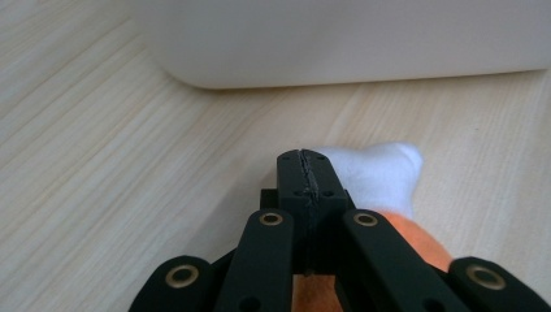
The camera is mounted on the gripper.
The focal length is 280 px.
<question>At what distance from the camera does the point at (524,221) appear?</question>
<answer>About 13.1 centimeters.</answer>
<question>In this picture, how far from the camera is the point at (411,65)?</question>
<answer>About 13.9 centimeters.</answer>
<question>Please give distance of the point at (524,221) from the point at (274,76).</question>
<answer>About 13.7 centimeters.</answer>
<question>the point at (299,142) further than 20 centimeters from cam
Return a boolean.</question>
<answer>False</answer>
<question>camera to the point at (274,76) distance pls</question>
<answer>About 13.7 centimeters.</answer>
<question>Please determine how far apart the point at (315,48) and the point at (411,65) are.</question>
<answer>About 5.3 centimeters.</answer>
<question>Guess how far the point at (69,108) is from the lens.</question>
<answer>About 14.5 centimeters.</answer>
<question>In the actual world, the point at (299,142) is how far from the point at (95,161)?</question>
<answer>About 10.0 centimeters.</answer>
